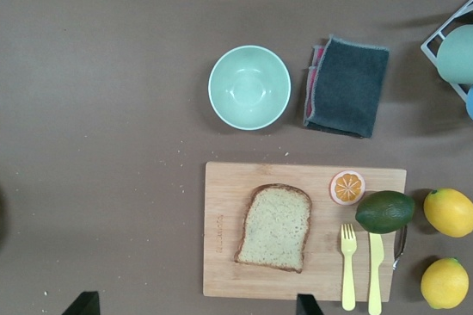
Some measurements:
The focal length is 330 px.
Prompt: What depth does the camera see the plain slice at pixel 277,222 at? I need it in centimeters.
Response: 54.4

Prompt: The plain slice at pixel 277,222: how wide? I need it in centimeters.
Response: 10.7

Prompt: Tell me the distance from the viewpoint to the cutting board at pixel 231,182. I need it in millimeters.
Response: 552

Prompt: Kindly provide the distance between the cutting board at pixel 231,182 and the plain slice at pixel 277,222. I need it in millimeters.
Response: 99

